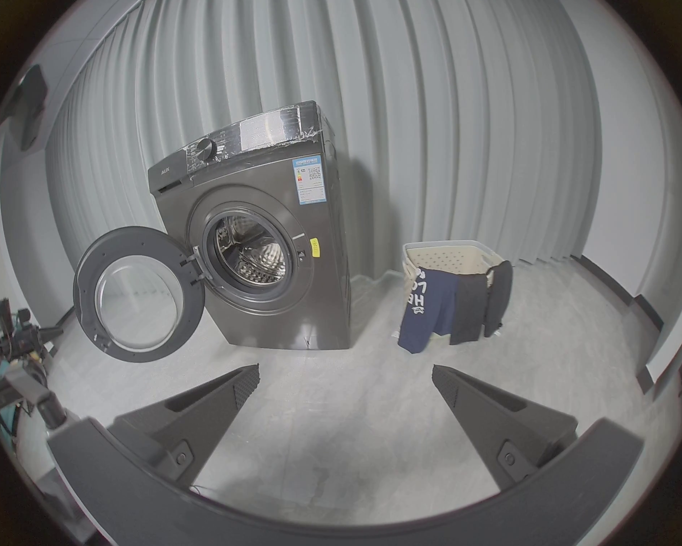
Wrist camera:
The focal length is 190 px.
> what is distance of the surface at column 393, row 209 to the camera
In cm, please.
The depth is 101.9 centimetres.
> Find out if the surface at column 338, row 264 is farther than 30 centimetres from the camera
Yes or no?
yes
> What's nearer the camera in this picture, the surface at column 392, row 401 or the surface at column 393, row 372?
That would be the surface at column 392, row 401.
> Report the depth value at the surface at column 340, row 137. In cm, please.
Looks like 79.5 centimetres.
